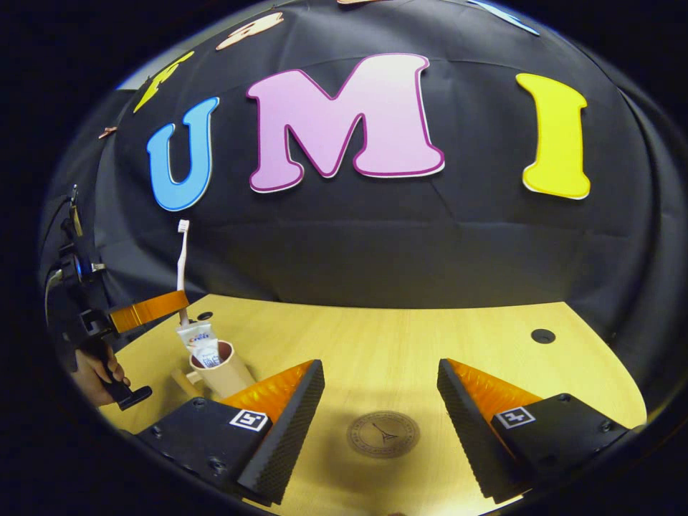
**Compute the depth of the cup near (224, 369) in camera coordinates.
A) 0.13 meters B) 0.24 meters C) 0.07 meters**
B

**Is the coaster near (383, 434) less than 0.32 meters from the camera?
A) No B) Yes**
B

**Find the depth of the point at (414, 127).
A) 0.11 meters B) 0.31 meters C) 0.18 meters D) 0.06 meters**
B

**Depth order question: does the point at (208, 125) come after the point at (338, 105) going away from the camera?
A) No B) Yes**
B

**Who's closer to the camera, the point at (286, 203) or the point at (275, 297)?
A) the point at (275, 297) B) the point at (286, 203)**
B

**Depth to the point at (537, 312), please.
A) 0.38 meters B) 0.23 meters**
A

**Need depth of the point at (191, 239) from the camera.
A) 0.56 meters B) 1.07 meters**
A

